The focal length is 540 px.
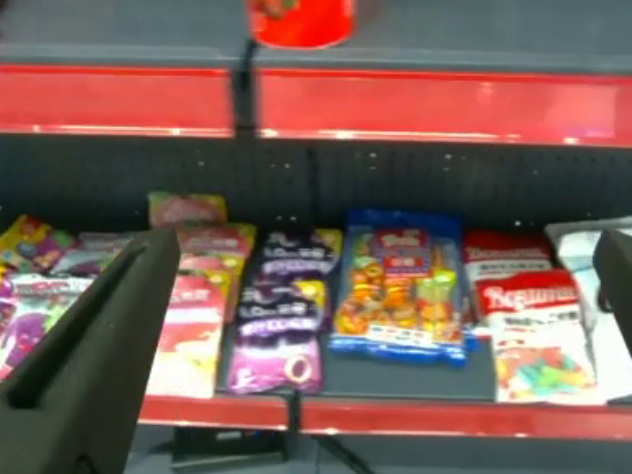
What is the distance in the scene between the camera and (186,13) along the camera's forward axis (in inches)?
14.62

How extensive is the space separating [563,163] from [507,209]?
9.9 cm

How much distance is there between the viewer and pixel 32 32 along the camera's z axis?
0.364m

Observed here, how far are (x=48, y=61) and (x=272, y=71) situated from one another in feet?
0.447

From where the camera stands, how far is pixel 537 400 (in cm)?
57.9

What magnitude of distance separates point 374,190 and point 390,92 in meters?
0.436

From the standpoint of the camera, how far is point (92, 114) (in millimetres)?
342

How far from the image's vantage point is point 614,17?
34.5 cm

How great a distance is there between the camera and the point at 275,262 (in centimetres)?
72.5

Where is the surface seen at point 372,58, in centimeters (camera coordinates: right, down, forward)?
(3.3, -10.2, 31.6)

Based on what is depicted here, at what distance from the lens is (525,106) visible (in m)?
0.310

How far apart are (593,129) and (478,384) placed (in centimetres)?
37.0

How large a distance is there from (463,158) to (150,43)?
467mm

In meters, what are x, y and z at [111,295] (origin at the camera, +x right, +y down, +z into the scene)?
(-0.038, 0.011, 0.102)

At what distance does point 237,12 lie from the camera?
0.368m

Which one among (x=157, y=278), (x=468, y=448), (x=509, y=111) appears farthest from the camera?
(x=468, y=448)

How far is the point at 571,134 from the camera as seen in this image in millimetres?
313

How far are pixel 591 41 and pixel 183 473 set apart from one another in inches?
34.78

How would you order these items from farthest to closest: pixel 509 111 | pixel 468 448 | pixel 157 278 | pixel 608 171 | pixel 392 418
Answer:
pixel 468 448 → pixel 608 171 → pixel 392 418 → pixel 509 111 → pixel 157 278

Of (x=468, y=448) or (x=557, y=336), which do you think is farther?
(x=468, y=448)

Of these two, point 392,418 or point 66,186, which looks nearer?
point 392,418

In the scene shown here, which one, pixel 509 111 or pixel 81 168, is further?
pixel 81 168

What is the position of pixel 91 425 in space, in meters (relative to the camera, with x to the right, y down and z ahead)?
(-0.034, 0.028, 0.082)
